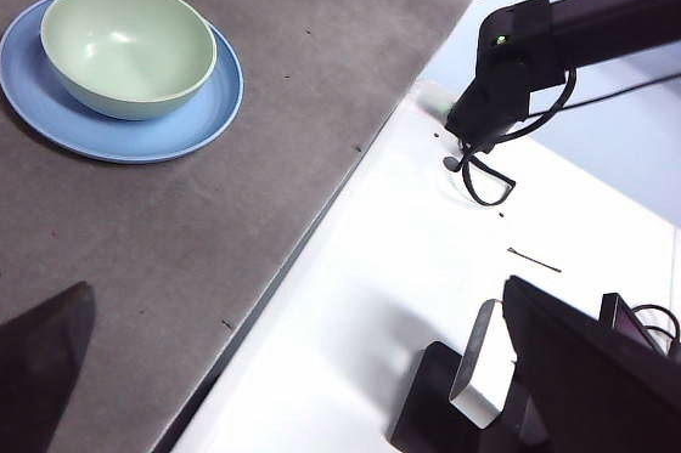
To grab the black arm segment @ 536,54, should the gripper head left or right in the camera's view?
1) left
2) right
2
If the robot's leftward approach in the camera view was meant to end in line with the black arm segment @ 536,54, which error did it make, stopped short or overshot?
1) overshot
2) stopped short
1
If you had to point to where the plate @ 190,118 is, would you point left or right of centre?
1) left
2) right
1
Right or left: which direction should I push the plate @ 190,118 to close its gap with the photo's centre line?
1) right
2) left
1
